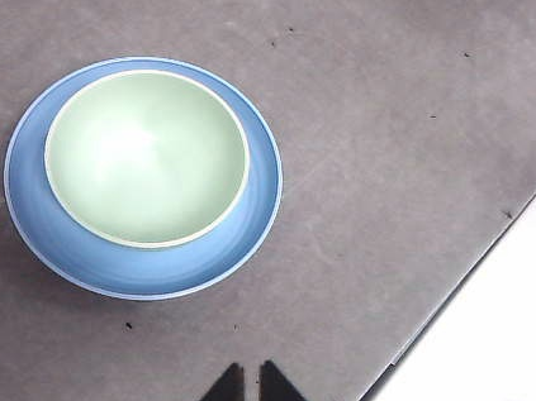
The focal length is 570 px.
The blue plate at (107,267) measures twenty centimetres across.
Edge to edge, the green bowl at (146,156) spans fourteen centimetres.
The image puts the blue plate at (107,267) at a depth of forty centimetres.
